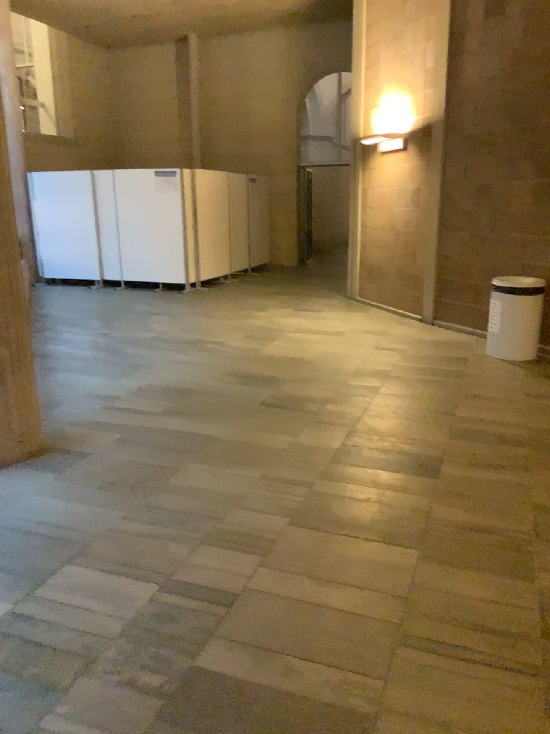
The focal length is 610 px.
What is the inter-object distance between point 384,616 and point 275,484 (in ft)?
3.69

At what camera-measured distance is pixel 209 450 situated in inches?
143

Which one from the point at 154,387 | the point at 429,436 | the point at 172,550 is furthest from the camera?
the point at 154,387

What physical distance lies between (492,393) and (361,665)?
3.12 meters

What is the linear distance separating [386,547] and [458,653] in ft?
2.10

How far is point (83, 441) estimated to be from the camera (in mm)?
3752

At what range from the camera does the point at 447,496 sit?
3.07 m

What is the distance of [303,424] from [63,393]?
6.22ft

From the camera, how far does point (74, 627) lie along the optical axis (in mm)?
2127

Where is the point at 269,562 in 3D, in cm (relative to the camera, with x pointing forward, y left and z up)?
(251, 2, -84)

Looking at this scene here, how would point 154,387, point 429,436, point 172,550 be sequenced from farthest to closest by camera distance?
point 154,387 > point 429,436 > point 172,550

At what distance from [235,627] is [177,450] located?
1.61m

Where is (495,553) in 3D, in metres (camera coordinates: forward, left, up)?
(2.56, -0.93, -0.81)

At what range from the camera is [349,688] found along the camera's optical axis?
1.85 m

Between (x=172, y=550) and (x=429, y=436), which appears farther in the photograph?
(x=429, y=436)

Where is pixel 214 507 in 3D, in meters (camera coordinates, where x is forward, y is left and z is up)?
(2.96, 0.29, -0.72)

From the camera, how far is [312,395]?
456cm

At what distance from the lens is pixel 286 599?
2275 millimetres

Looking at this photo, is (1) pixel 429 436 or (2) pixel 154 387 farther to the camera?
(2) pixel 154 387

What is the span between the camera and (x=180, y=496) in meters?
3.08

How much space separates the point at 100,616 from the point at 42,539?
660mm

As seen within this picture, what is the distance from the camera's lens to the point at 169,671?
1.93 metres
